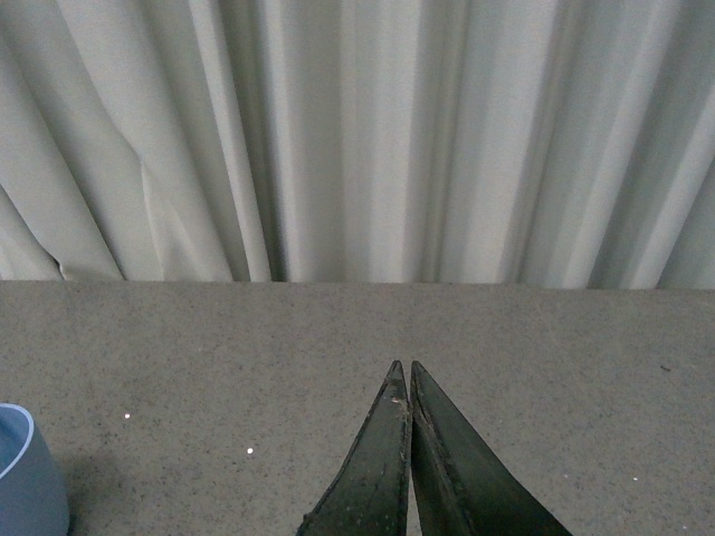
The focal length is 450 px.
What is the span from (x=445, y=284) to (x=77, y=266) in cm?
51.0

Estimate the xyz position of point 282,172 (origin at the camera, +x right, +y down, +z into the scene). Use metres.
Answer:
(-0.093, -0.123, 0.543)

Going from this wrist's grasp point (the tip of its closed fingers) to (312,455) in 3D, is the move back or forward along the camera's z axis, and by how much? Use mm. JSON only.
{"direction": "forward", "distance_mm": 289}

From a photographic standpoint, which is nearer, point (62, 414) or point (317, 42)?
point (62, 414)

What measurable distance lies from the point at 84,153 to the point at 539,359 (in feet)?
1.974

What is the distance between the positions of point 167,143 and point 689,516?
0.605 metres

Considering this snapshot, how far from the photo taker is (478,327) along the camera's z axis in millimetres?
539

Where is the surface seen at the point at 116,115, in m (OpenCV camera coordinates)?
(-0.265, -0.174, 0.485)

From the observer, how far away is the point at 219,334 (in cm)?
52.8

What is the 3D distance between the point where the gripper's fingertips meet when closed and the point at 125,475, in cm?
37.2

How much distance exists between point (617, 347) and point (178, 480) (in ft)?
1.567

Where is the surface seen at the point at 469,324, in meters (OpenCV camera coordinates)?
(0.137, 0.063, 0.546)

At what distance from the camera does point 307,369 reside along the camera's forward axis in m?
0.479

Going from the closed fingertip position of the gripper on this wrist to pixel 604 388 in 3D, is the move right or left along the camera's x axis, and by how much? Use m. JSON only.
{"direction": "right", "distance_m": 0.247}

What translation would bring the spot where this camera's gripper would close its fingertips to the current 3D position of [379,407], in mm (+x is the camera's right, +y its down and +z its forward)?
(-4, 2, -18)

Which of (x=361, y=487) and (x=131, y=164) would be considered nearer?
(x=361, y=487)

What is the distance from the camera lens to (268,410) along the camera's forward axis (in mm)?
432

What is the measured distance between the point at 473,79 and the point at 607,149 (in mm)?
178

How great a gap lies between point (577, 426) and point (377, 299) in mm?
274

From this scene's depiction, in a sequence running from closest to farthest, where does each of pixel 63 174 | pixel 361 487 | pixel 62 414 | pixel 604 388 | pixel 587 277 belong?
pixel 361 487, pixel 62 414, pixel 604 388, pixel 63 174, pixel 587 277

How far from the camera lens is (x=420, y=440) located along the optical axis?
0.080 m

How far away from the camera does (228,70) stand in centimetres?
46.9

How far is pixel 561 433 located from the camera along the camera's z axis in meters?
0.408

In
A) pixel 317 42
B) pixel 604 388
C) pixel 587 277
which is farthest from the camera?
pixel 587 277

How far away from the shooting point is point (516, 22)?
456 mm

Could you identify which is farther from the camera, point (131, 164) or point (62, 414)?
point (131, 164)

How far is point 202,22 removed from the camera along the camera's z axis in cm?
43.9
